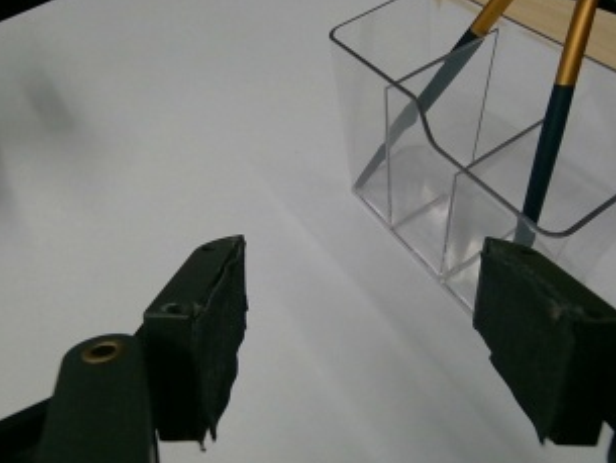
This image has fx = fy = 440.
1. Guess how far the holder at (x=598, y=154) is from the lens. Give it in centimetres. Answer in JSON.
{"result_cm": 17.5}
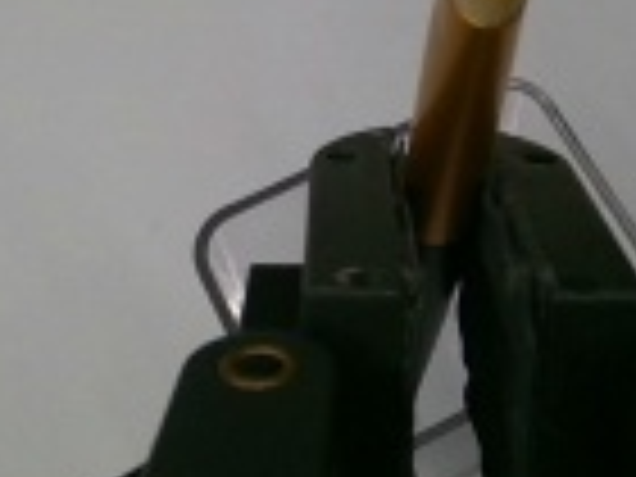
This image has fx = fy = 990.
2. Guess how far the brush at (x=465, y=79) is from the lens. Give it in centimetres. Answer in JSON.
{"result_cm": 8.5}
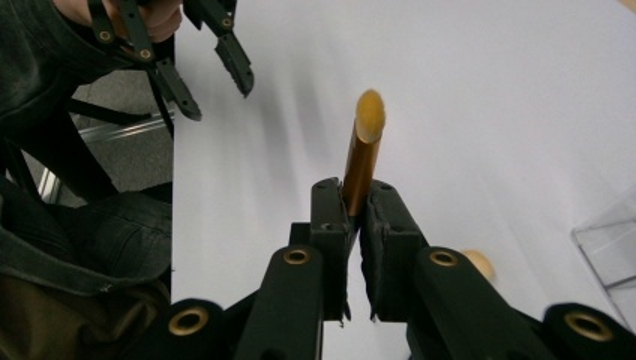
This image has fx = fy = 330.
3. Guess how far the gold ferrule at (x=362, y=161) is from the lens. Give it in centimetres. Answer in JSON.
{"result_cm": 8.5}
